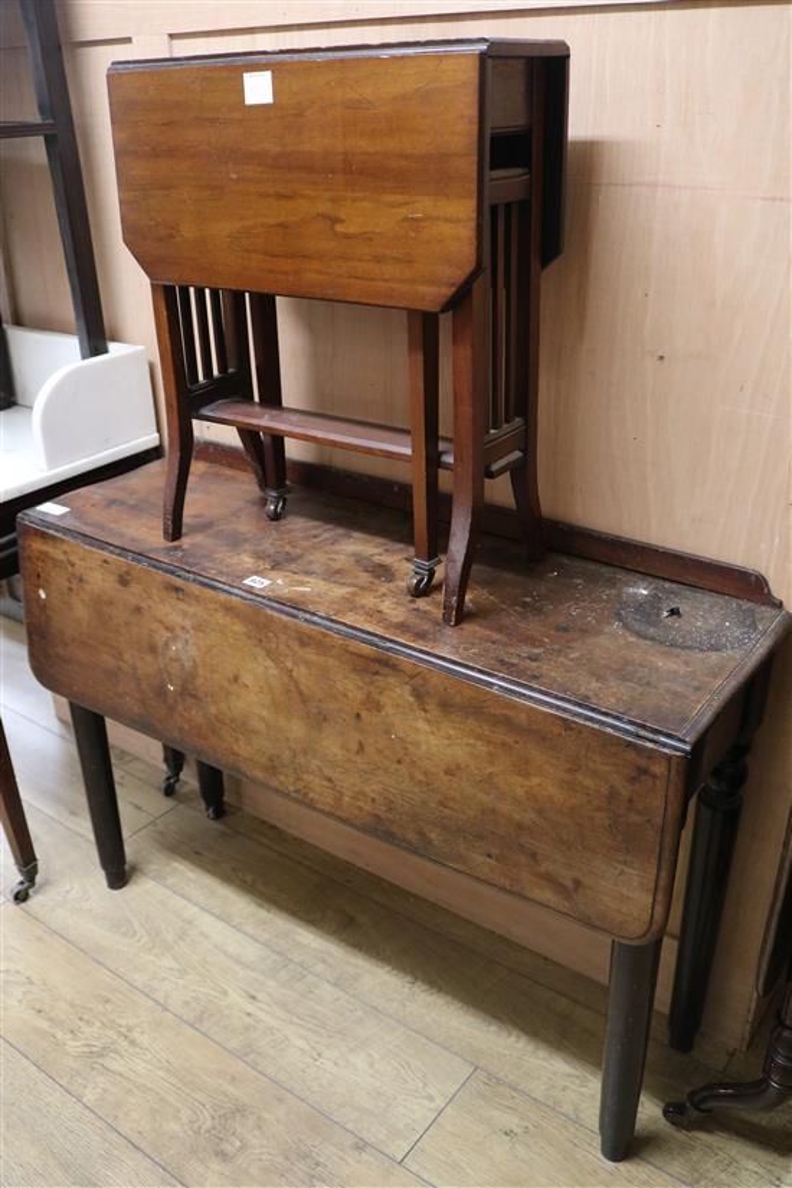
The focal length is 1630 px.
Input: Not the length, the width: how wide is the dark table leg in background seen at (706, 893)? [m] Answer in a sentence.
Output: It's about 0.06 meters across.
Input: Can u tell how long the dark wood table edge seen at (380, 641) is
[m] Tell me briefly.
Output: 0.98 meters, roughly.
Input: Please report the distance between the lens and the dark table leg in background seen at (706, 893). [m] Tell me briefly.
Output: 2.57 meters, roughly.
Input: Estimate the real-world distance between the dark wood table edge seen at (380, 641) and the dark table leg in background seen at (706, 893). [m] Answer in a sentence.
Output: I'd say 0.69 meters.
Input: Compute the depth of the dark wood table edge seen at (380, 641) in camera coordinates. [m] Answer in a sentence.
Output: That's 2.34 meters.
